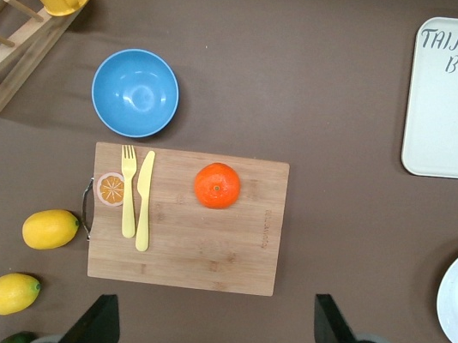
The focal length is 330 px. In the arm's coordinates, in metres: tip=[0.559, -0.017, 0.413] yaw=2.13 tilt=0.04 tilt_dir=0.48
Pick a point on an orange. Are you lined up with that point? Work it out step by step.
Orange: pixel (217, 181)
Spot straight below the gripper: (232, 186)
Error right in the picture ≈ -0.023 m
Error up in the picture ≈ 0.010 m
Picture right, in the arm's axes = (cos(yaw), sin(yaw)) = (cos(2.13), sin(2.13)) = (-0.531, 0.848)
Picture up, in the arm's axes = (-sin(yaw), cos(yaw)) = (-0.848, -0.531)
Move = error right * picture right + error up * picture up = -0.023 * (-0.531, 0.848) + 0.010 * (-0.848, -0.531) = (0.004, -0.025) m
Goal = tip + move = (0.559, -0.017) + (0.004, -0.025) = (0.563, -0.042) m
Distance to move = sqrt(0.004^2 + (-0.025)^2) = 0.025 m
Lined up (within 0.02 m)? 0.025 >= 0.02, so no
